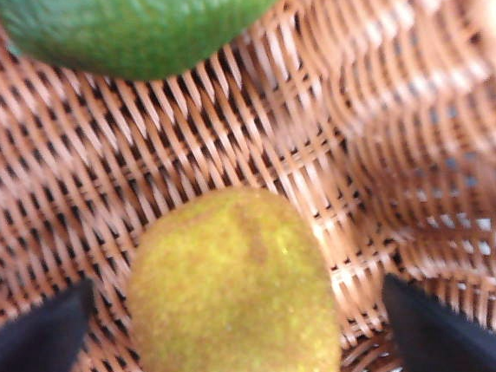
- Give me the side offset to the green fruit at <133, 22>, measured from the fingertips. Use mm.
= left by 25
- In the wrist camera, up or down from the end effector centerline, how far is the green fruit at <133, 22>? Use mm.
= up by 75
